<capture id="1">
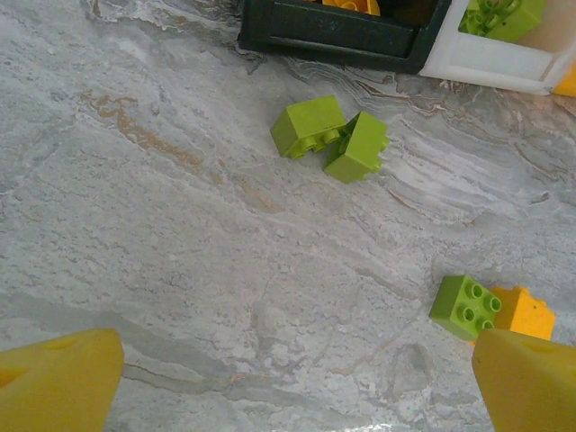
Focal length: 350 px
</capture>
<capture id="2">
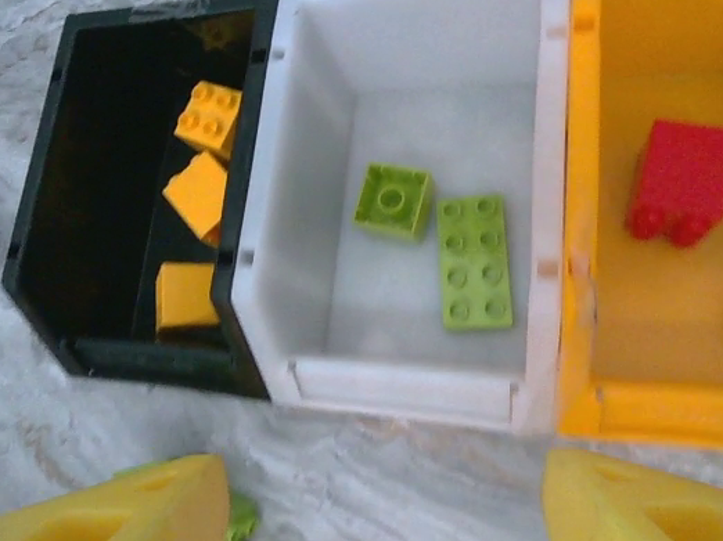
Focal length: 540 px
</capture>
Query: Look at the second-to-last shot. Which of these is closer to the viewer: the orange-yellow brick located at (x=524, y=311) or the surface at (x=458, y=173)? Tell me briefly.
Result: Going with the orange-yellow brick located at (x=524, y=311).
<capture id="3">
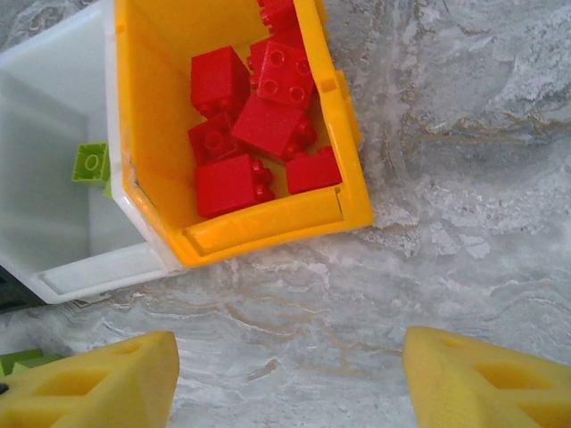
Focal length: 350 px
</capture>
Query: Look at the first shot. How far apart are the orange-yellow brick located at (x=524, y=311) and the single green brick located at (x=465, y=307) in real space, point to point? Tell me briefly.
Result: About 0.04 metres, straight-line.
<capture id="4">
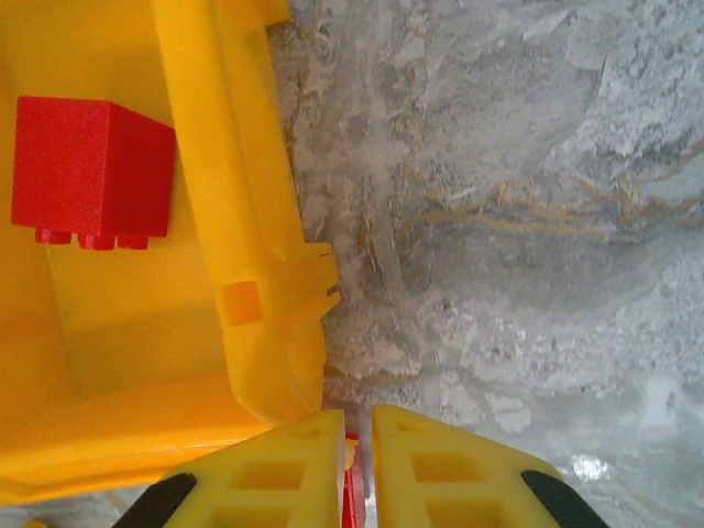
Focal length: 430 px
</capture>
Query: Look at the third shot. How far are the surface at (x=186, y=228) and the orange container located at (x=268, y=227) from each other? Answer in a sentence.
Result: I get 0.05 metres.
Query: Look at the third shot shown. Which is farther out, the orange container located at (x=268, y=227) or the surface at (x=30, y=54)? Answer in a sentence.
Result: The surface at (x=30, y=54) is the more distant one.
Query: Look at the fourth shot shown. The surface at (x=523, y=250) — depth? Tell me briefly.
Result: 0.14 metres, roughly.
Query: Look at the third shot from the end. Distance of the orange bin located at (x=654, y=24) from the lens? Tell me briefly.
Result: Estimated at 0.22 metres.
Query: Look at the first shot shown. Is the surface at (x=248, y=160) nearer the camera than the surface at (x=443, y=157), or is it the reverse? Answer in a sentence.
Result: It's the surface at (x=248, y=160).
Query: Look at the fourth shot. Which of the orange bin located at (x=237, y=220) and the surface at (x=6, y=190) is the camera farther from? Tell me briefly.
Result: Probably the surface at (x=6, y=190).
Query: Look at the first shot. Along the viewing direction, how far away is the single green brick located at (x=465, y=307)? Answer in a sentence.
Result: I'd estimate 0.21 metres.
